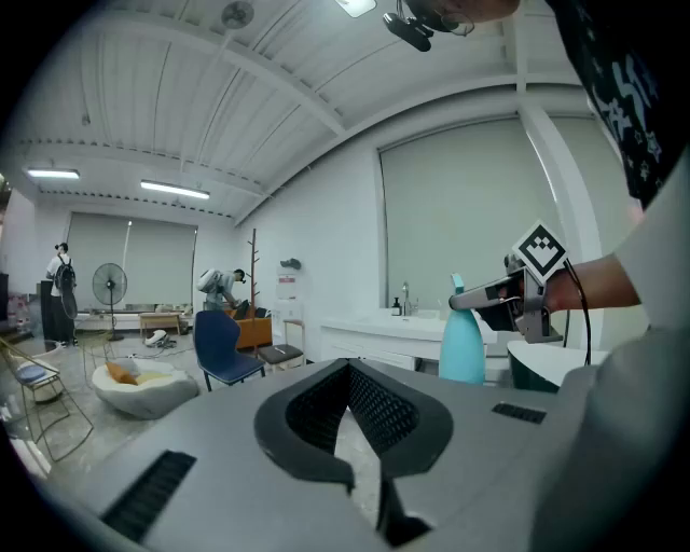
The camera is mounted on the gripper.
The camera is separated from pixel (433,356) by 27.0 in.
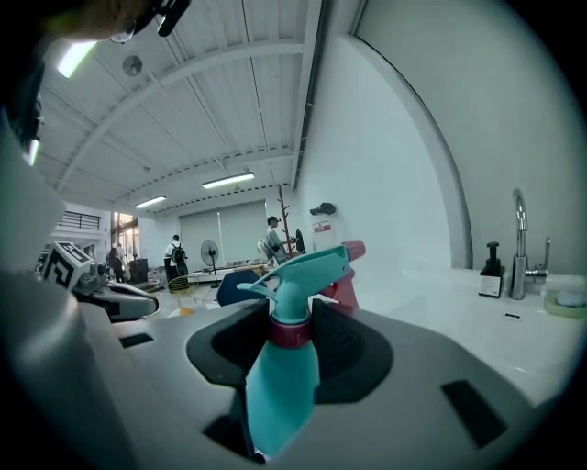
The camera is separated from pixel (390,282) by 28.5 in.
